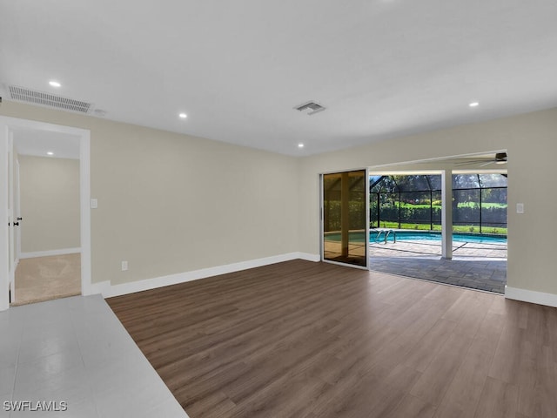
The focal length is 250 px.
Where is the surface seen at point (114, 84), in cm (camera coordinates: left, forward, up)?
(173, 267, 132)

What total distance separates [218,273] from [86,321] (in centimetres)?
228

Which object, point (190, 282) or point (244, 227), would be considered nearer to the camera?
point (190, 282)

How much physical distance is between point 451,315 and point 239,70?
3630 millimetres

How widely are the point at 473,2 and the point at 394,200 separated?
40.6 ft

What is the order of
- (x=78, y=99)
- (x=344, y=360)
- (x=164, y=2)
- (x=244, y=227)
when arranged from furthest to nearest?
(x=244, y=227), (x=78, y=99), (x=344, y=360), (x=164, y=2)

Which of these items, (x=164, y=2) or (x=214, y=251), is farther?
(x=214, y=251)

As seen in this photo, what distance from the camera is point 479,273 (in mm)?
4945

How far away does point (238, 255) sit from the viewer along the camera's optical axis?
5.24 m

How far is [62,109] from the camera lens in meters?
3.31

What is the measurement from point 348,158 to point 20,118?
532 cm

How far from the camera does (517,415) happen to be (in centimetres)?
157

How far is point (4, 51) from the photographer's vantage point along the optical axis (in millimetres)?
2123

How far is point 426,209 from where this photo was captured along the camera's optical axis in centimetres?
1205

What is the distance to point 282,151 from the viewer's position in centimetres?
587

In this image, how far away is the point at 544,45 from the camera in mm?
2027

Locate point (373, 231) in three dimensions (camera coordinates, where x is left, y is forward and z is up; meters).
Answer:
(-3.91, 10.36, -0.91)

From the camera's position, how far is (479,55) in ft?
7.09

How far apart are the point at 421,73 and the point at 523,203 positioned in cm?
260

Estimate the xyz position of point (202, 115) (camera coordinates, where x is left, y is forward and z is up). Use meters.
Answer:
(1.08, 3.58, 1.33)

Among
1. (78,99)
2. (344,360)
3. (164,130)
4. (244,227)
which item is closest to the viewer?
(344,360)

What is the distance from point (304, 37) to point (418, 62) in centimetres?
111

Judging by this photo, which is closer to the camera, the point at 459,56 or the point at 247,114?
the point at 459,56
